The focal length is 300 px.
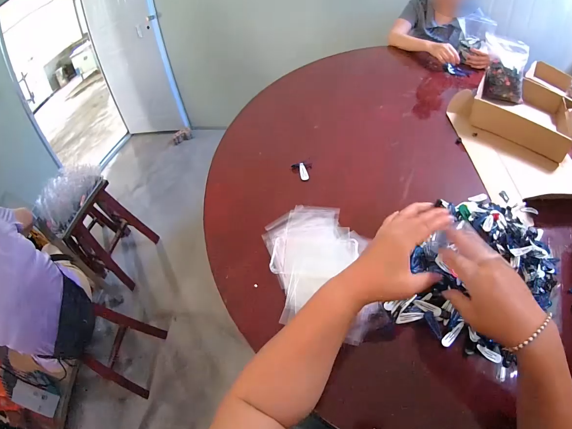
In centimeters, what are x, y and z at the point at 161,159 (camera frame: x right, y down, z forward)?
(-103.6, -45.4, 227.3)

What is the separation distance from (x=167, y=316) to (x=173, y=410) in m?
0.458

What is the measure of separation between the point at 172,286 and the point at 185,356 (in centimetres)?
39.5

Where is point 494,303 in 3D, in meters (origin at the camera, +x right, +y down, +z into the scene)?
(0.201, 0.086, 0.232)

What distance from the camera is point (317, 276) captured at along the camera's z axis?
17.21 inches

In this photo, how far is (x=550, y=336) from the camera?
0.187 meters

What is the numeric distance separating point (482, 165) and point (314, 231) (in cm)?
40.1

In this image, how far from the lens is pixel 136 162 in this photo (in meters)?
2.307

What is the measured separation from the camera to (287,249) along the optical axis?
0.486 m

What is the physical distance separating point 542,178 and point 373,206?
429mm

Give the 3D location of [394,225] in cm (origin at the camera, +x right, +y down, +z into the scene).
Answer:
(13.1, 1.3, 34.6)

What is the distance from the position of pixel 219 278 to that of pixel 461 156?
0.555 metres

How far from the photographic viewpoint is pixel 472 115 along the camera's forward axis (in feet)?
2.053

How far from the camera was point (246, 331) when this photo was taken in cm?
41.2

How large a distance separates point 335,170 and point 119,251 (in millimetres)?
1733

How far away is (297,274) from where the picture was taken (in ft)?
1.465

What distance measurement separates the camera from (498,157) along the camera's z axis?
1.828ft

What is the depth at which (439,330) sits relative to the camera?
1.155ft
